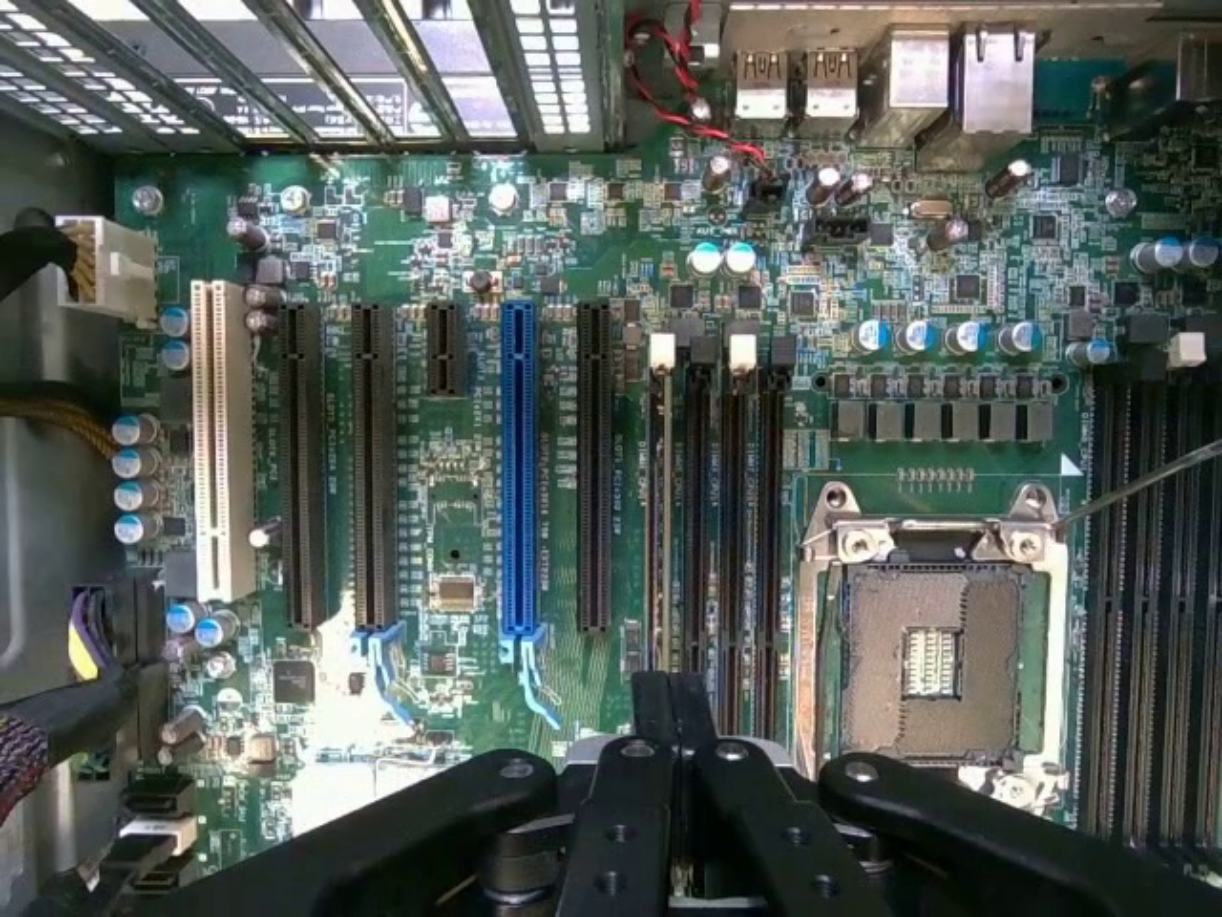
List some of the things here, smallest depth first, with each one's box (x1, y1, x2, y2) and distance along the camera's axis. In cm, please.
- cylindrical capacitor: [983, 159, 1033, 199]; 19.3 cm
- cylindrical capacitor: [701, 155, 733, 193]; 19.5 cm
- cylindrical capacitor: [832, 172, 874, 206]; 19.6 cm
- white expansion slot: [191, 281, 256, 602]; 19.6 cm
- cylindrical capacitor: [926, 218, 970, 252]; 19.7 cm
- cylindrical capacitor: [806, 166, 842, 208]; 19.7 cm
- cylindrical capacitor: [225, 218, 269, 252]; 20.0 cm
- cylindrical capacitor: [997, 321, 1039, 357]; 20.0 cm
- cylindrical capacitor: [724, 241, 756, 279]; 20.0 cm
- cylindrical capacitor: [1065, 338, 1115, 369]; 20.0 cm
- cylindrical capacitor: [850, 319, 890, 355]; 20.1 cm
- cylindrical capacitor: [687, 243, 722, 277]; 20.1 cm
- cylindrical capacitor: [1130, 237, 1184, 273]; 20.2 cm
- black expansion slot: [279, 304, 325, 630]; 20.2 cm
- black expansion slot: [349, 304, 399, 629]; 20.3 cm
- cylindrical capacitor: [111, 445, 160, 480]; 20.5 cm
- cylindrical capacitor: [113, 480, 162, 512]; 20.5 cm
- cylindrical capacitor: [113, 512, 162, 546]; 20.5 cm
- black expansion slot: [577, 302, 613, 632]; 20.6 cm
- cylindrical capacitor: [195, 609, 239, 650]; 20.8 cm

